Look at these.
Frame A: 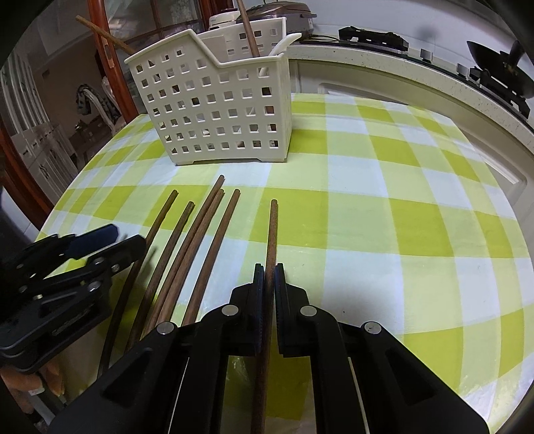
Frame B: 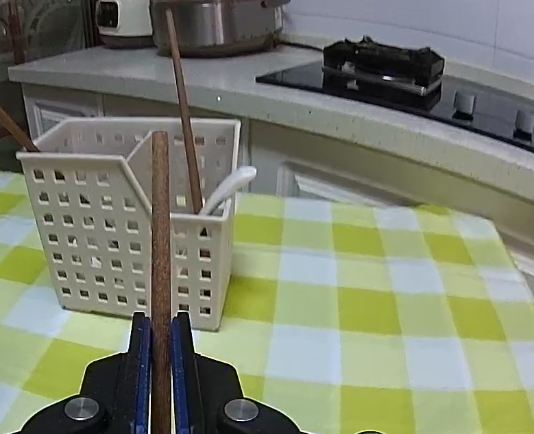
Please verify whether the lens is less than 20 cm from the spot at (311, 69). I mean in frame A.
No
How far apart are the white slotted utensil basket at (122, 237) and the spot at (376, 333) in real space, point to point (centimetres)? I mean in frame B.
21.9 cm
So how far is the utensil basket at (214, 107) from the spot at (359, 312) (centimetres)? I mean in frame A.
19.8 cm
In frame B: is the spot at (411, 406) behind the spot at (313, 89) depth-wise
No
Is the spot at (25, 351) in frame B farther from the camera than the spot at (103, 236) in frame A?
Yes
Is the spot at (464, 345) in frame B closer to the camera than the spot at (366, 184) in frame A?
No
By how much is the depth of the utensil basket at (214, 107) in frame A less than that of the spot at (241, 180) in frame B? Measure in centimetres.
12.6 cm
